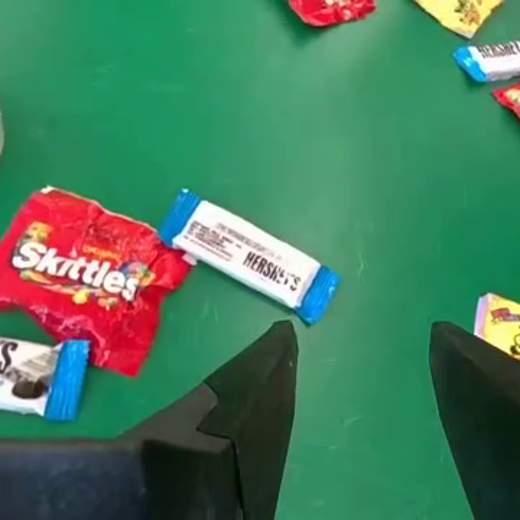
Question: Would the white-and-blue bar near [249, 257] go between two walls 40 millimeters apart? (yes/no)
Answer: yes

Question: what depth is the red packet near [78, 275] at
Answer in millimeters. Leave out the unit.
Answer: 215

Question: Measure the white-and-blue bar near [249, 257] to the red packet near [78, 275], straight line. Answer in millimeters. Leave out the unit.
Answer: 80

